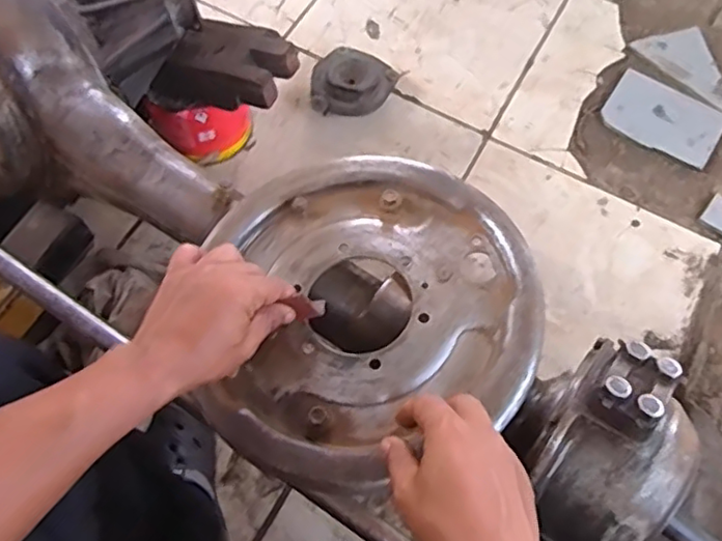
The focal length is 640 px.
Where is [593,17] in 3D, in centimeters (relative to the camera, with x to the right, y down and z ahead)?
(42.3, -46.1, 115.5)

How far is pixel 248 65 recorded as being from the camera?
0.812m

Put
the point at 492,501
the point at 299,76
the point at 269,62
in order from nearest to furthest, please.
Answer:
1. the point at 492,501
2. the point at 269,62
3. the point at 299,76

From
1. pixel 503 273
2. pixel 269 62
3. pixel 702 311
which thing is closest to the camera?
pixel 503 273

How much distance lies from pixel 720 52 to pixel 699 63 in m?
0.050

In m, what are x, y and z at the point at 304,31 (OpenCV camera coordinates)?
(-0.100, -0.422, 1.122)

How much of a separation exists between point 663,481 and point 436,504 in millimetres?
219

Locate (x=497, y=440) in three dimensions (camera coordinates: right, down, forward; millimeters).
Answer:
(85, 107, 397)

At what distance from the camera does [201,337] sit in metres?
0.446

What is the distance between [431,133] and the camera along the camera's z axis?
1.050m

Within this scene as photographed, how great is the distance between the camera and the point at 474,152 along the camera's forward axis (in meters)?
1.038

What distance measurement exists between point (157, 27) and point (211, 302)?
0.463m

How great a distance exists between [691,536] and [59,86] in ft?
2.402

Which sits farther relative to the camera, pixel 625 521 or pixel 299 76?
pixel 299 76

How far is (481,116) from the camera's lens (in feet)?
3.514

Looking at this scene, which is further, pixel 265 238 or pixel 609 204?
pixel 609 204

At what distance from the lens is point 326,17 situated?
1138 mm

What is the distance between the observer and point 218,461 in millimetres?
819

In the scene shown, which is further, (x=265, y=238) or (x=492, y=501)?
(x=265, y=238)

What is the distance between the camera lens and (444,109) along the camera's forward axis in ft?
3.532

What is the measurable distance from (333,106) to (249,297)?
638 mm

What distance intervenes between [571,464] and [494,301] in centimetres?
14.1

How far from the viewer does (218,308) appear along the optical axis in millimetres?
454
